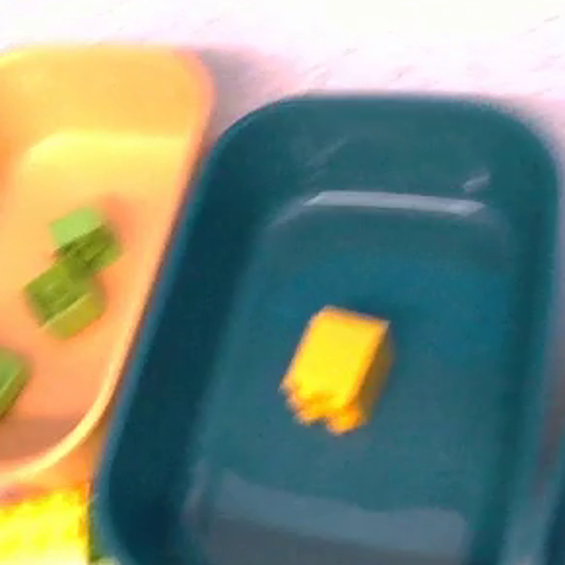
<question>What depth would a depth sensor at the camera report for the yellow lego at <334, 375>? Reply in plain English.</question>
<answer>The depth is 33.0 centimetres.</answer>
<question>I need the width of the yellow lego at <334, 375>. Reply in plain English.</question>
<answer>It's about 4.2 centimetres across.</answer>
